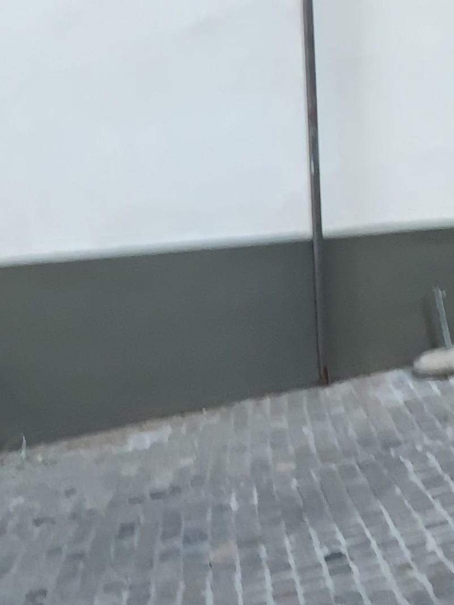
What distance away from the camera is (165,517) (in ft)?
13.8

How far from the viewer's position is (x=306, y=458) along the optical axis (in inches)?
181

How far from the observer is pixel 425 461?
413cm

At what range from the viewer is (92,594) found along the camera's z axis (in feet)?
11.3
